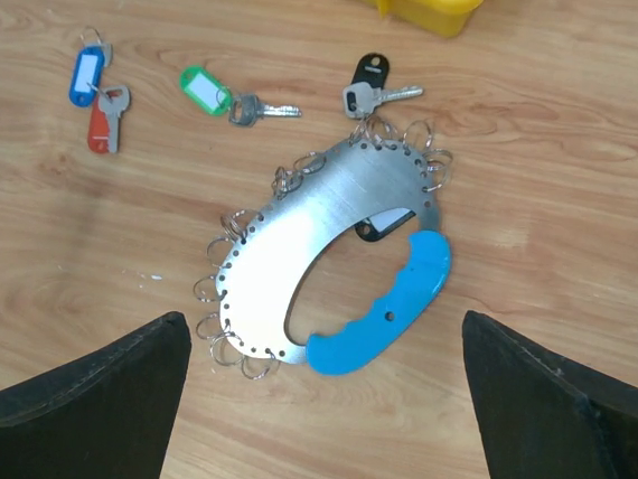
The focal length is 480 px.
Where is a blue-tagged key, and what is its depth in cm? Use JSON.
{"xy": [92, 62], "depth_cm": 36.8}
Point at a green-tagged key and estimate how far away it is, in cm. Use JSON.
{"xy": [200, 86], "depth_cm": 34.9}
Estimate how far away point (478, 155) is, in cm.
30.9
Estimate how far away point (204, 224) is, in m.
0.340
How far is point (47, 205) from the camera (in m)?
0.366
